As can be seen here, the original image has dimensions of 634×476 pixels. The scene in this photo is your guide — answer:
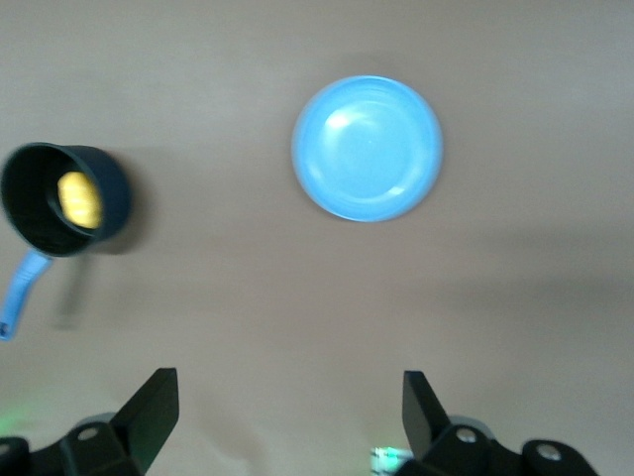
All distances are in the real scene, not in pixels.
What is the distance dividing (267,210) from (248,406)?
0.37m

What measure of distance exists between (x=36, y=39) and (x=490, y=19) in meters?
0.67

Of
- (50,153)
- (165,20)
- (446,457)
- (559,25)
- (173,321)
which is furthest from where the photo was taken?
(173,321)

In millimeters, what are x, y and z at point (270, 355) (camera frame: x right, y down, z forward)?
(-85, 202, 667)

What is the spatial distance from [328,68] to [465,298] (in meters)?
0.40

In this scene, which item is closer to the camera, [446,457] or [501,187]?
[446,457]

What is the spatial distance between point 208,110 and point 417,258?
15.28 inches

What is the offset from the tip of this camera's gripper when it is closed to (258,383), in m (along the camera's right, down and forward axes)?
(-0.099, 0.198, 0.522)

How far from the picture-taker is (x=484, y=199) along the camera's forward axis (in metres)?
0.55

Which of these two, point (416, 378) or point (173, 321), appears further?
point (173, 321)

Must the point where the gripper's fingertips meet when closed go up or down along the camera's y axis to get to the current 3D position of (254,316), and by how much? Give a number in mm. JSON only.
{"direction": "down", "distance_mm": 72}

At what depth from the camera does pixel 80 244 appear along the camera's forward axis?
617 mm

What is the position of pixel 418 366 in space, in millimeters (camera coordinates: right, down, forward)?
(163, 208, 628)

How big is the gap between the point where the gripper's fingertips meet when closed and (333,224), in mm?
437

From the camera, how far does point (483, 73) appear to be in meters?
0.51

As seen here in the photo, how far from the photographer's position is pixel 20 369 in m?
0.76

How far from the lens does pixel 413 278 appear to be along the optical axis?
23.33 inches

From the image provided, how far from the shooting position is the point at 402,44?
1.691 ft

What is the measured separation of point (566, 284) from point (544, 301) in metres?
0.04

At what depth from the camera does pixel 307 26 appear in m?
0.53

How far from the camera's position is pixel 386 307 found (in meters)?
0.61

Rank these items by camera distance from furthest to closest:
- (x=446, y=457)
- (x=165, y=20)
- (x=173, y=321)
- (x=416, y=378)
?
(x=173, y=321) > (x=165, y=20) > (x=416, y=378) > (x=446, y=457)

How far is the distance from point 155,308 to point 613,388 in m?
0.76

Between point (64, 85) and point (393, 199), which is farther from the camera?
point (64, 85)

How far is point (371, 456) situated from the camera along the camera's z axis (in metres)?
0.69

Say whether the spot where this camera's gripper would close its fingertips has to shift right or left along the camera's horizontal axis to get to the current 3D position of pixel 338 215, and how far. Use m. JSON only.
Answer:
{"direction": "right", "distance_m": 0.038}

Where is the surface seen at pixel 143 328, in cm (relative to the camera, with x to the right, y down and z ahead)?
(-32.1, 16.2, 69.4)
